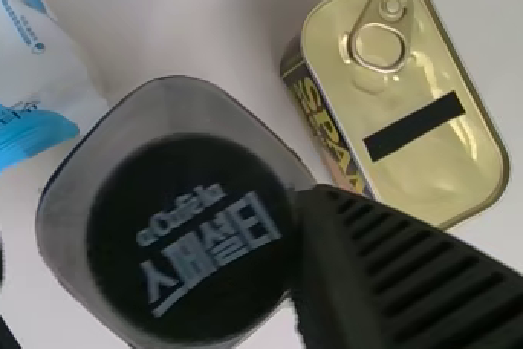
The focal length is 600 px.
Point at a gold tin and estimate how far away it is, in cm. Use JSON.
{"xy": [376, 80], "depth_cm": 23.5}
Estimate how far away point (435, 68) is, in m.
0.237
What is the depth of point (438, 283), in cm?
8.5
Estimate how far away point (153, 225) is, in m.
0.104
